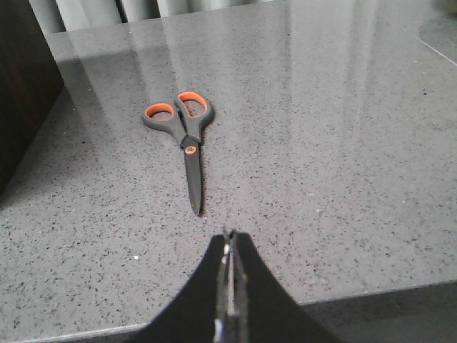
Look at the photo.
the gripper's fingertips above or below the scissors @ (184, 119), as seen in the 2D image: below
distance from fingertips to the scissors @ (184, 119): 295 mm
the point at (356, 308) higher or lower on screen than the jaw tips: lower
